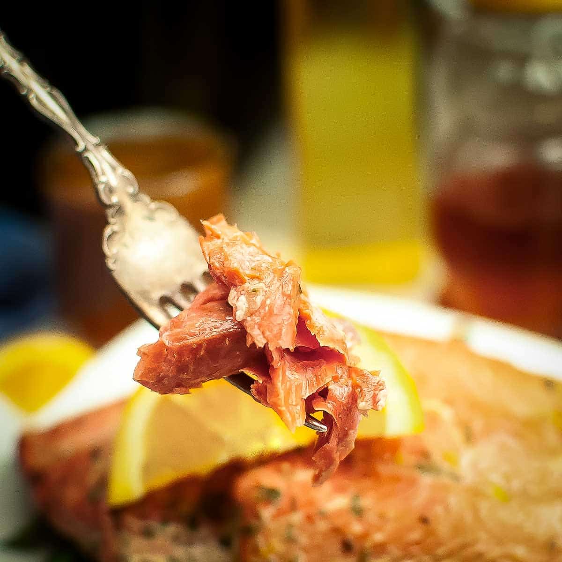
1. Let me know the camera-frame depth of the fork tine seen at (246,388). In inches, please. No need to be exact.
8 inches
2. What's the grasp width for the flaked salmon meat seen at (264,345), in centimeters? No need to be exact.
4 centimeters
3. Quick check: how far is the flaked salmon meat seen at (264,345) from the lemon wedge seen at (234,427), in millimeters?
50 millimeters
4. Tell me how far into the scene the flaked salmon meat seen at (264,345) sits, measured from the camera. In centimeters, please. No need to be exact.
20 centimeters
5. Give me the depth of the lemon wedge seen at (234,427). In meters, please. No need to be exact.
0.24 meters
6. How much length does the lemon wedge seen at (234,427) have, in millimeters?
66 millimeters
